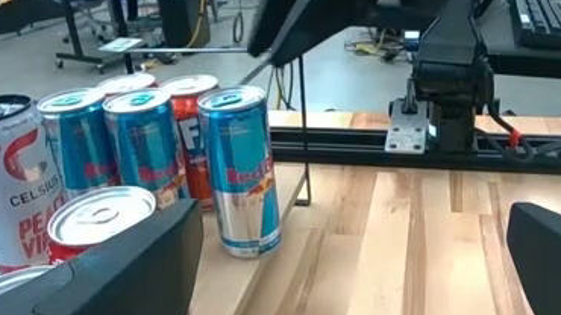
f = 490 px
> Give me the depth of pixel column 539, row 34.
79.9 centimetres
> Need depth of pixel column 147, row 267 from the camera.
8.1 centimetres
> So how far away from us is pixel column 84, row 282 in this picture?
7.0 centimetres
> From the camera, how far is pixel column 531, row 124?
68.3 centimetres
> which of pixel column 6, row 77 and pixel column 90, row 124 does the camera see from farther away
pixel column 6, row 77
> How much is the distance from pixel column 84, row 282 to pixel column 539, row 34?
89.6 centimetres
